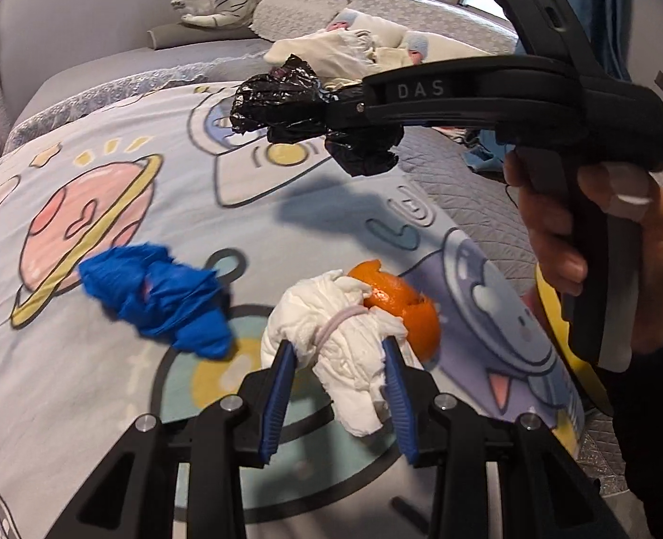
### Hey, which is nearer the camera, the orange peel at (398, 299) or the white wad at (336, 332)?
The white wad, by the look of it.

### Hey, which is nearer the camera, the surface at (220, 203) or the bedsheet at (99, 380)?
The bedsheet at (99, 380), by the look of it.

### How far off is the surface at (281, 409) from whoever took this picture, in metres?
Roughly 0.085 metres.

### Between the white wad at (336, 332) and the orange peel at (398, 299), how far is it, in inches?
The distance is about 1.7 inches.

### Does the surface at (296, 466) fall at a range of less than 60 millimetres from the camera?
no

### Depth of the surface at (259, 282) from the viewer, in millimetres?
Somewhere near 189 millimetres.

